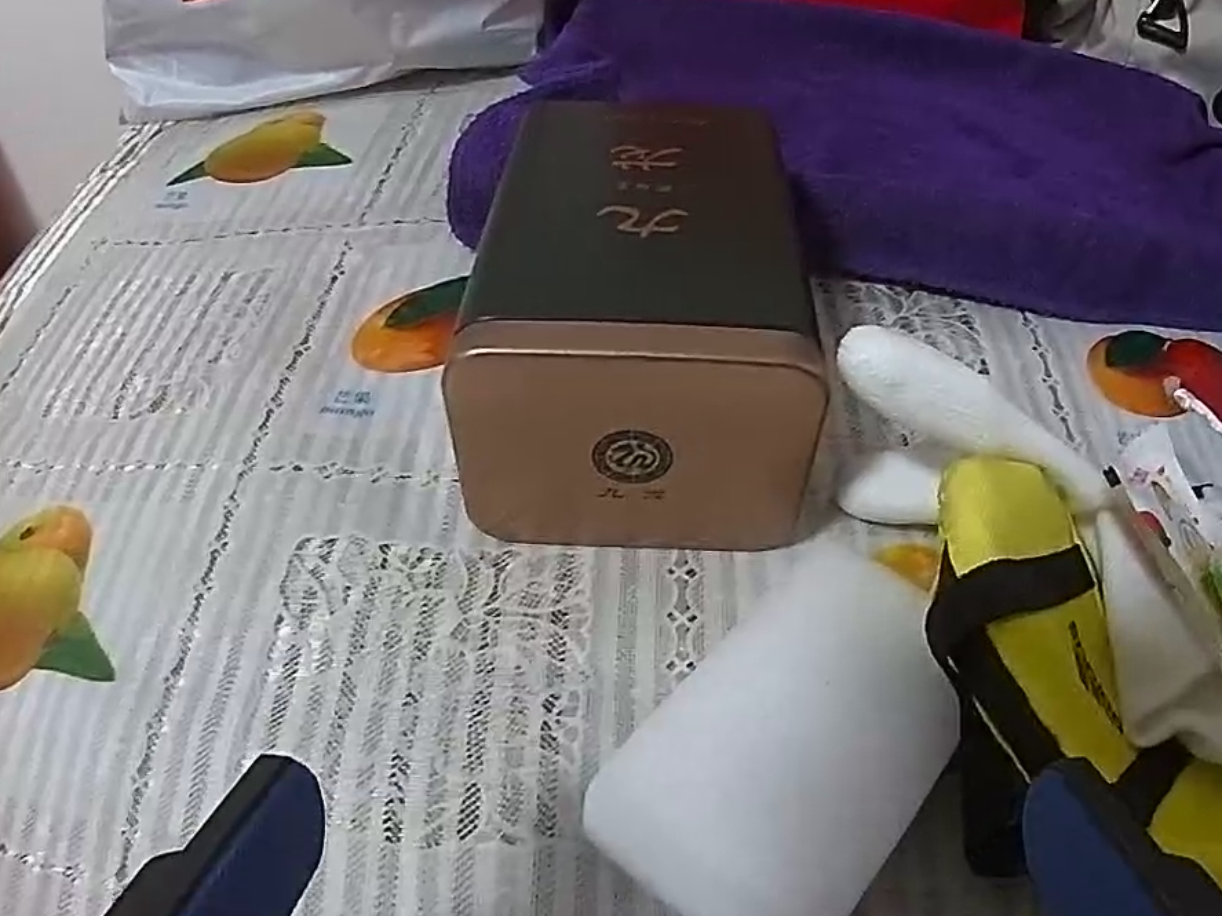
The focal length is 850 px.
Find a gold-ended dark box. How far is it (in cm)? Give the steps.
Location: (633, 365)
Edges: (461, 320), (817, 330)
Apparent size = sqrt((817 - 461)^2 + (330 - 320)^2) = 356 px
True size ≈ 7.5 cm
Depth = focal length * true size / apparent size = 850 * 7.5 / 356 = 17.9 cm
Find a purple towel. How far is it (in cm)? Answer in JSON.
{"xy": [954, 160], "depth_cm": 34.5}
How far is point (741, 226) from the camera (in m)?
0.19
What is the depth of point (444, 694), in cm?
18.3
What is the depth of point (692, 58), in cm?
37.6
